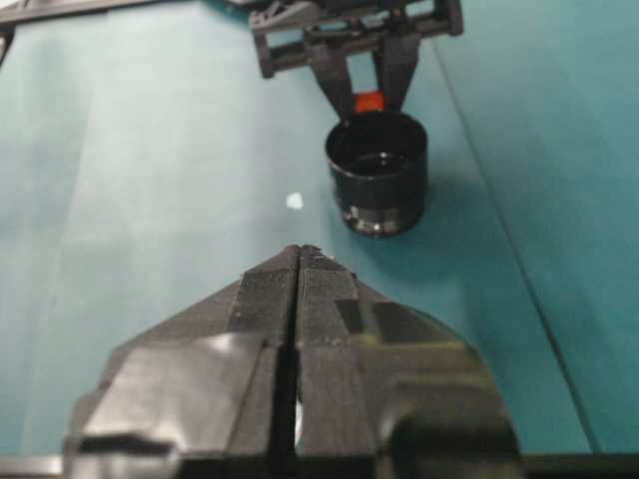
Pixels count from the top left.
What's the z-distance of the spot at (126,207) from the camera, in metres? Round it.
0.52m.
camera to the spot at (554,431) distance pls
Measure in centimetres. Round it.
36cm.
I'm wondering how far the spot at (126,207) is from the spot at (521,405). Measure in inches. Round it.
14in.
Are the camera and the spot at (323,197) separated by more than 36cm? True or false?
True.
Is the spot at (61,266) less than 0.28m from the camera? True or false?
False.
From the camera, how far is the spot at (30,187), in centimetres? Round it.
55cm.
